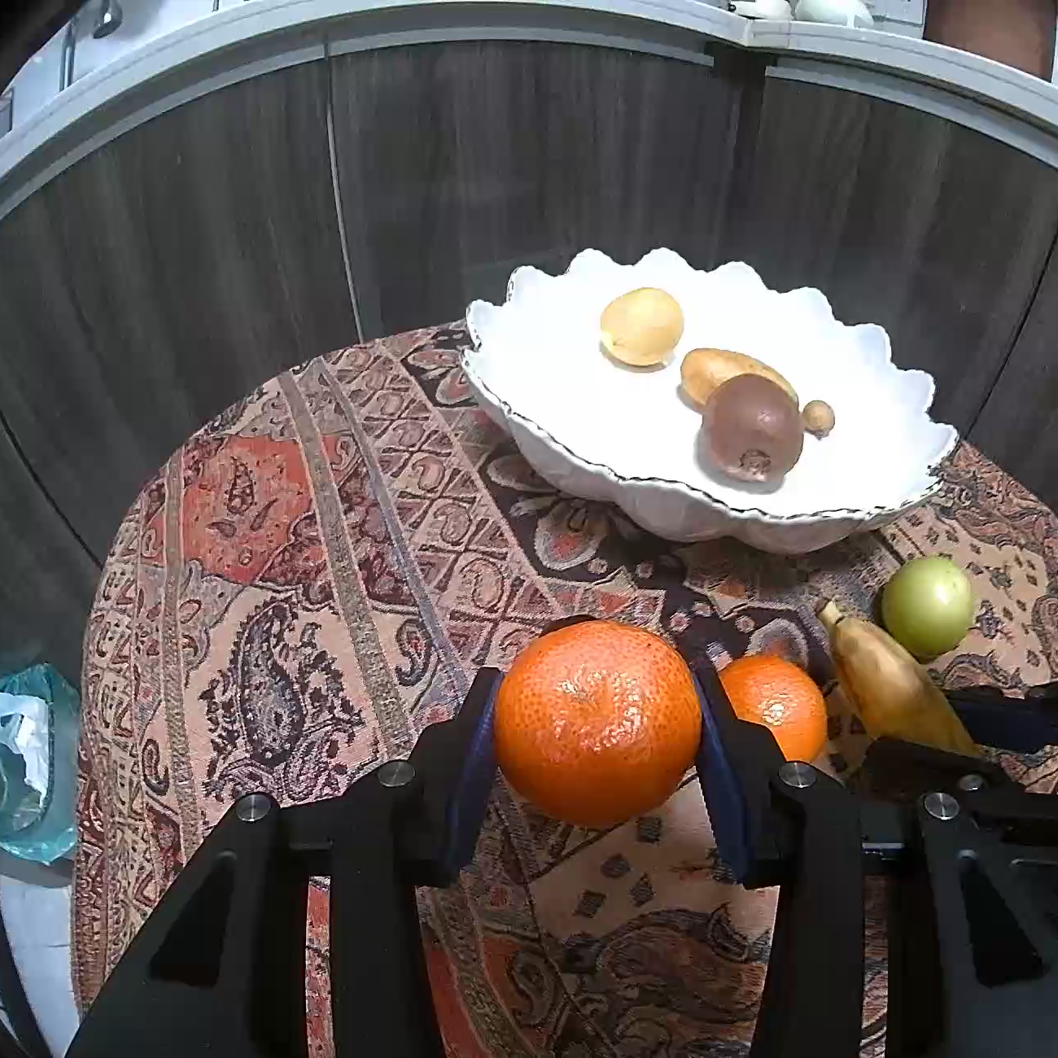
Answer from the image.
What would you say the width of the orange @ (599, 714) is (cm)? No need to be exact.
approximately 4 cm
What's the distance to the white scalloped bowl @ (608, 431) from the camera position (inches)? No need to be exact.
approximately 11 in
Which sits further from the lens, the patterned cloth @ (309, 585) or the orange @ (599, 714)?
the patterned cloth
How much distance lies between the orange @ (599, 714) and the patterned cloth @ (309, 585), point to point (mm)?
approximately 181 mm
